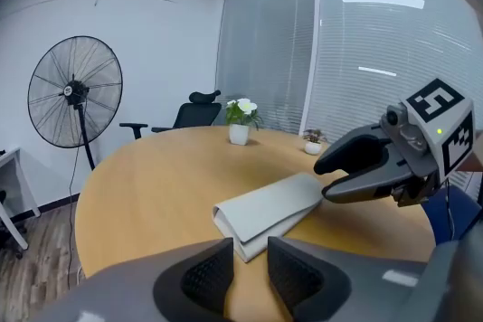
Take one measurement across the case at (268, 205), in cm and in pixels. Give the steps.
Real size: about 6.0 cm
Opposite edges: (256, 189), (288, 230)
Size in the image = sqrt((288 - 256)^2 + (230 - 189)^2) = 52 px
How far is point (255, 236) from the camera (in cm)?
11.6
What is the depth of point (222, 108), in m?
1.411
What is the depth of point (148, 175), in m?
0.222
